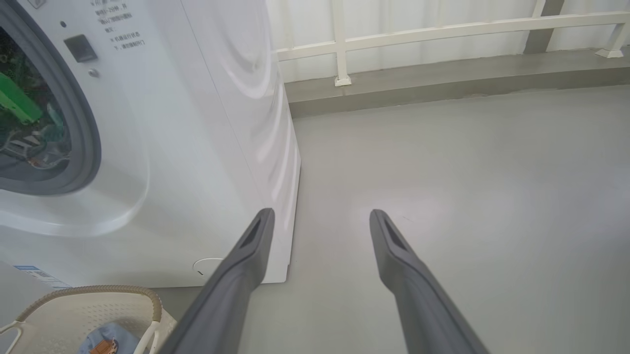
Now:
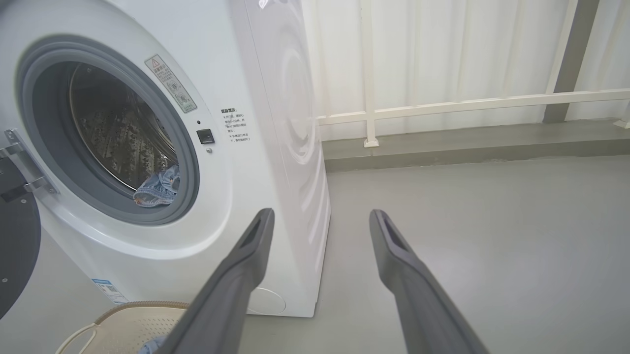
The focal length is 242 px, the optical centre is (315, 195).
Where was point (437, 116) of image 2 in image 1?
[415, 47]
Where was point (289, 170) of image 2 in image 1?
[229, 102]
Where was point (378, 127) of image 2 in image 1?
[349, 61]
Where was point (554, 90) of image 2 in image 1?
[541, 13]
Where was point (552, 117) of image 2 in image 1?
[533, 48]
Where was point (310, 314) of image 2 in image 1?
[281, 280]
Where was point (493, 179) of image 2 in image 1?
[474, 116]
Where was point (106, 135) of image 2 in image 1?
out of view
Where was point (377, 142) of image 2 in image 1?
[349, 80]
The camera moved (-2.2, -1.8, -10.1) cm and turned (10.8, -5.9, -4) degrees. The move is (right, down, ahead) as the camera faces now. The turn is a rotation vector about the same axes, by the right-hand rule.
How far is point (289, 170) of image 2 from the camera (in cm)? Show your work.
Same point in image 1: (229, 102)
Lens distortion: small
Without the rotation = (229, 102) rotated by (-10.8, 5.9, 4) degrees = (264, 149)
Parallax in x = 264 - 289 = -25 px
Pixels from centre = 264 - 315 = -51 px
Depth = (focal length * move right - pixels from centre * move ahead) / parallax = (242 * (-2.2) - (-51) * (-10.1)) / (-25) = (-532.4 - 515.1) / (-25) = -1047.5 / (-25) = 41.9 cm
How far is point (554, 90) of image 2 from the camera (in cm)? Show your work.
Same point in image 1: (541, 13)
Lens distortion: too large to triangulate
Depth by eye ~ 101.9 cm
